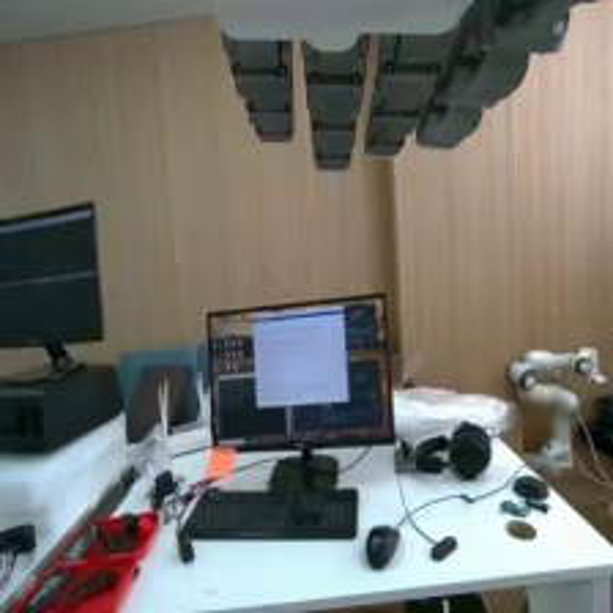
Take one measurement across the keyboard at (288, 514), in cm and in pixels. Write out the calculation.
Actual size: about 44.0 cm
Edges: (190, 514), (357, 514)
Size in the image = 357 - 190 = 167 px
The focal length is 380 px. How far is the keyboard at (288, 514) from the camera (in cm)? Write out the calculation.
Distance = focal length * actual size / size in the image = 380 * 44.0 / 167 = 100.1 cm
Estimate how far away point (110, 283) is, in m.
2.723
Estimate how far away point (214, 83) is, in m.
2.686
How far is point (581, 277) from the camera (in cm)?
268.4
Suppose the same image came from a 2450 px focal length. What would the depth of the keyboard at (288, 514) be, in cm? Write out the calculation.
Distance = focal length * actual size / size in the image = 2450 * 44.0 / 167 = 645.5 cm
